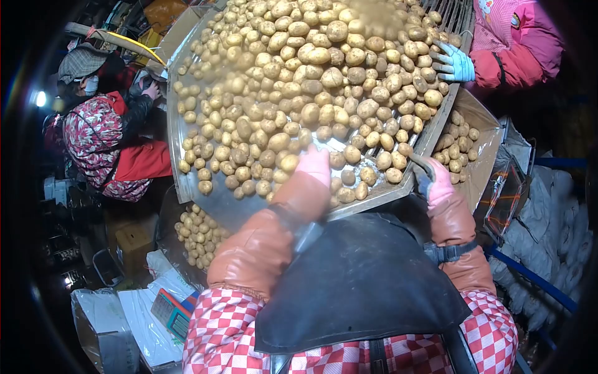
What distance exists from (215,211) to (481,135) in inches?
43.69

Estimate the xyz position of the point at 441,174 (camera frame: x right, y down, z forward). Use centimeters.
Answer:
(27.4, -2.6, 33.2)

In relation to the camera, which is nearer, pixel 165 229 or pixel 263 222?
pixel 263 222

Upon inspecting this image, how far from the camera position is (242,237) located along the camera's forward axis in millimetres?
309

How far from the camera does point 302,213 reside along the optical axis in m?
0.372

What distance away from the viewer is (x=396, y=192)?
1.609 feet

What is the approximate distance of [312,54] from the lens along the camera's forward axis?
1.221 feet

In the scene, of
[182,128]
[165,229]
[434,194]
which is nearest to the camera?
[434,194]

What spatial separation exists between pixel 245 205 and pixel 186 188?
26.7 cm

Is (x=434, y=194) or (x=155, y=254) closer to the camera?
(x=434, y=194)

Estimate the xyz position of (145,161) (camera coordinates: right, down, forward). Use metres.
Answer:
(-0.879, -0.137, 0.732)

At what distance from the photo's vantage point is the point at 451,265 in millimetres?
286

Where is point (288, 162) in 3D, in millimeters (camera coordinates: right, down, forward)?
(-58, -64, 501)

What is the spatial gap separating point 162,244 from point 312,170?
0.797 meters

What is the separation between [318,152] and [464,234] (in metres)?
0.389

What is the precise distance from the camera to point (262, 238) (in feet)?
1.036

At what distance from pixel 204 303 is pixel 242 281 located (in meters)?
0.070

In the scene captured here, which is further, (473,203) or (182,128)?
(182,128)

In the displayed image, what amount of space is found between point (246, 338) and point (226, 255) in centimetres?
15.1

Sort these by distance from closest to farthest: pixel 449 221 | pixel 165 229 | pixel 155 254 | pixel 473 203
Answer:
1. pixel 449 221
2. pixel 473 203
3. pixel 165 229
4. pixel 155 254

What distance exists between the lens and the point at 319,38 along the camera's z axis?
37.0 centimetres

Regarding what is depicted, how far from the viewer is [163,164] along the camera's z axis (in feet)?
2.805

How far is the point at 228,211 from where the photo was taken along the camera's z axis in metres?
0.631
